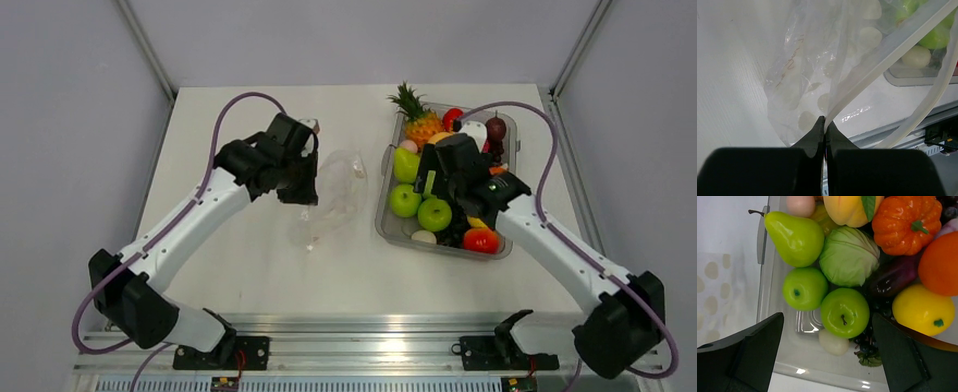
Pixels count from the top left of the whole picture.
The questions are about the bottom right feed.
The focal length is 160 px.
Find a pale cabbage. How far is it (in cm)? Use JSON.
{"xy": [849, 255], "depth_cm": 22.6}
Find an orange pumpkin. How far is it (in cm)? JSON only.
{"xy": [905, 222], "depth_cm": 18.2}
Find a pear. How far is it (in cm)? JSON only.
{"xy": [795, 236], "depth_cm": 21.0}
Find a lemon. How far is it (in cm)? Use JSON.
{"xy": [918, 310], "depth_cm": 21.3}
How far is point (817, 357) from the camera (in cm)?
28.5
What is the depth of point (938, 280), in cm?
17.8
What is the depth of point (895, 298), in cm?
24.4
